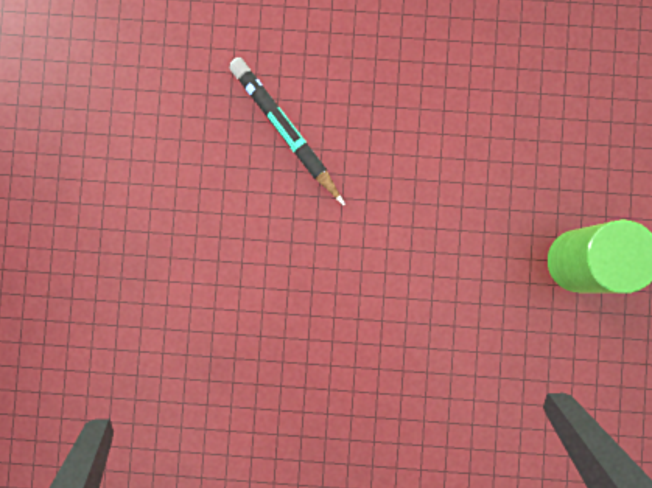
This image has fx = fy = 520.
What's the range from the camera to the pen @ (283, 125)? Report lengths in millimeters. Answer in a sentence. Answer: That's 317 millimeters.
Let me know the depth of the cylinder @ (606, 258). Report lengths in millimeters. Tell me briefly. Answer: 284 millimeters from the camera.
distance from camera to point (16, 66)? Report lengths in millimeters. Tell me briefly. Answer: Roughly 321 millimeters.
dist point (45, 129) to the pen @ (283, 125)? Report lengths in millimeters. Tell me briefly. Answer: Straight line: 148 millimeters.
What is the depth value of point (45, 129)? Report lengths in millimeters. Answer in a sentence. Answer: The camera is 319 millimeters from point (45, 129).
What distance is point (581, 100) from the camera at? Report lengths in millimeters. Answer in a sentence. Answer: It's about 338 millimeters away.
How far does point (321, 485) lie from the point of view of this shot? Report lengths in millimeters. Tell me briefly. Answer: Somewhere near 309 millimeters.
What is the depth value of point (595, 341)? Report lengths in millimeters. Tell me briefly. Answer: Maybe 326 millimeters.
